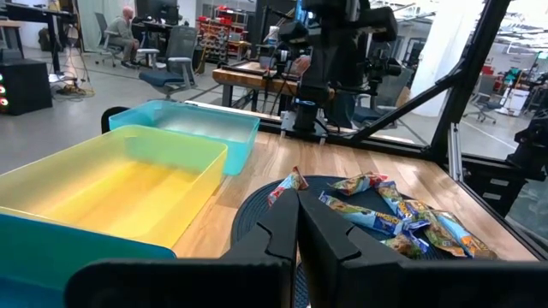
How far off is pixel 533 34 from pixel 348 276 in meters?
5.447

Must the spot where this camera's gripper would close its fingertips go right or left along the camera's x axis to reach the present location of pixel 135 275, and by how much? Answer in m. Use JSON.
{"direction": "left", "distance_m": 0.027}

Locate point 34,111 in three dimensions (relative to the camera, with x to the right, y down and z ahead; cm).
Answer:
(-256.8, -47.5, 291.9)

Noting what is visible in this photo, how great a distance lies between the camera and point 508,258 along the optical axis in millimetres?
399

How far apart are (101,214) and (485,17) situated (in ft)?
2.731

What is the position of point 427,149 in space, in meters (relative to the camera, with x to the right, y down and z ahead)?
(0.409, -0.019, 0.743)

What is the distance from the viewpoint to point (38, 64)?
2.892 meters

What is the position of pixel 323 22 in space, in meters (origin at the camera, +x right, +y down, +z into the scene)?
(0.076, -0.215, 0.443)

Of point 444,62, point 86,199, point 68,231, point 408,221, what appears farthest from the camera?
point 444,62

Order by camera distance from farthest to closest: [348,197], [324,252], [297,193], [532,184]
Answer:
[532,184] → [348,197] → [297,193] → [324,252]

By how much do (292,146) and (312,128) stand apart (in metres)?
0.102

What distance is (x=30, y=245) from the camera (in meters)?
0.243

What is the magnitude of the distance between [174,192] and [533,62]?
531.8 centimetres

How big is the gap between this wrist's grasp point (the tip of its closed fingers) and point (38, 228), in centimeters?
25.2

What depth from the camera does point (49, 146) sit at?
2.258m

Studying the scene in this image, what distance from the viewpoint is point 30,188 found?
31.9 centimetres

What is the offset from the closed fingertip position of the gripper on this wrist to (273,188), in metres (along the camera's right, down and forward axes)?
(-0.014, 0.037, 0.370)

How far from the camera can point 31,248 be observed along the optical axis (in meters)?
0.244

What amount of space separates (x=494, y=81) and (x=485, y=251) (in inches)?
195.08

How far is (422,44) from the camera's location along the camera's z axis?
394.9cm

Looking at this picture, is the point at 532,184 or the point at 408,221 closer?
the point at 408,221

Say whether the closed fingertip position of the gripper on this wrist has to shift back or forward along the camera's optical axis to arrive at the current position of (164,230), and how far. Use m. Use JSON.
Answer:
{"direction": "forward", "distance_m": 0.168}

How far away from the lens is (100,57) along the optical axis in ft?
15.850

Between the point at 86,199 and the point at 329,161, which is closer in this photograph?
the point at 86,199

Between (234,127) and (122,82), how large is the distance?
454.7cm

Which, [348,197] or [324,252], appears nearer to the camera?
[324,252]

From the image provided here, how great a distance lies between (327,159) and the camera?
2.117 ft
